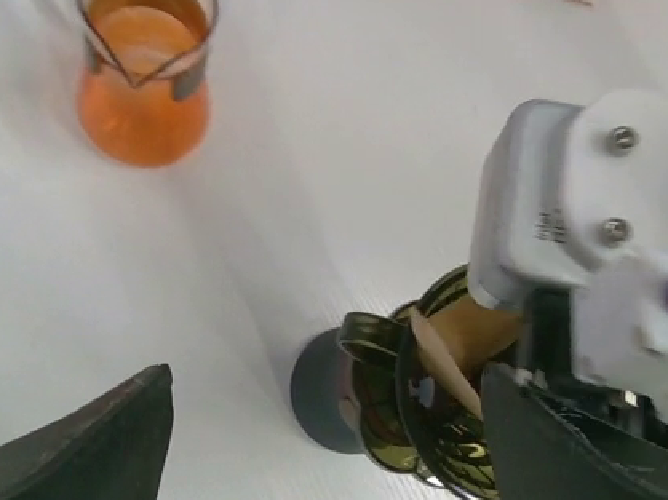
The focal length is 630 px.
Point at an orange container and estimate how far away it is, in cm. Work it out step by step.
Location: (147, 0)
Endpoints: (87, 51), (208, 51)
Span in pixels = 208 - 87 = 121 px
Physical span ≈ 6.5 cm
Depth = focal length × physical span / span in pixels = 630 × 6.5 / 121 = 33.8 cm
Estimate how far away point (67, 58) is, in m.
0.435
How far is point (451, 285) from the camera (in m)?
0.258
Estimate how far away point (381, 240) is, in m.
0.481
